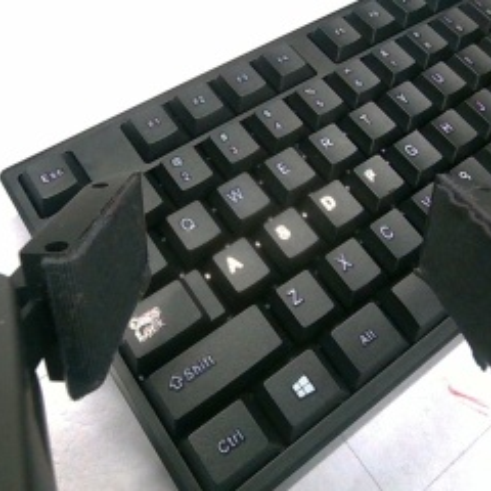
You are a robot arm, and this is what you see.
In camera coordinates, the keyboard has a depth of 15 cm.
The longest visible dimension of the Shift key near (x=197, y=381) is 4 cm.
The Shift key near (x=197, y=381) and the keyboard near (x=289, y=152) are 8 cm apart.
